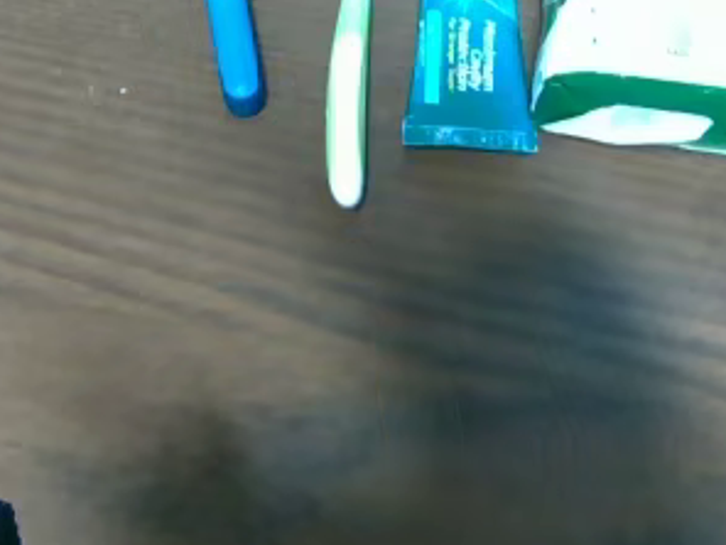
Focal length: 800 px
How far does the camera sit from the point at (587, 433)?
Options: 266 millimeters | 176 millimeters | 117 millimeters
-> 176 millimeters
The point at (545, 195) is it farther from camera than the point at (641, 519)?
Options: No | Yes
-> Yes
How far is the point at (57, 443) from me, looking through this camera?
Options: 540 millimeters | 945 millimeters | 176 millimeters | 308 millimeters
-> 176 millimeters
Estimate the distance between the camera and the point at (496, 322).
Options: 114 millimeters | 187 millimeters
-> 187 millimeters
Tell me how far into the scene the point at (484, 305) sits, measured from the camera.
Options: 189 millimeters | 372 millimeters | 265 millimeters
-> 189 millimeters
Can you estimate how far the point at (641, 519) is from the point at (484, 305)?
Options: 58 millimeters | 36 millimeters
-> 58 millimeters
Work out how far the point at (427, 273) is from the camera's viewpoint.
Options: 526 millimeters | 192 millimeters | 870 millimeters | 318 millimeters
-> 192 millimeters
Between the point at (427, 273) and the point at (496, 322), how far is it?
-> 20 millimeters
